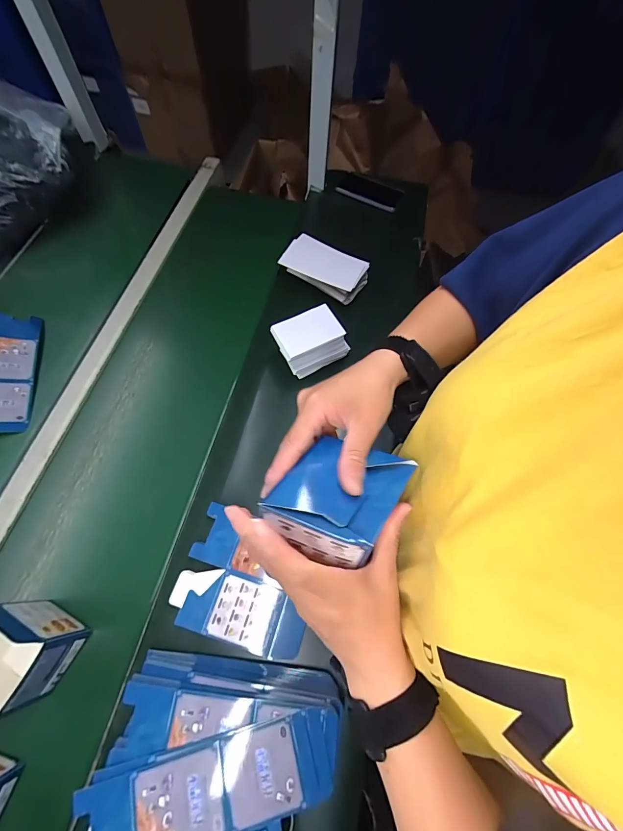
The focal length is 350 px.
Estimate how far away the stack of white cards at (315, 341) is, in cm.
62.9
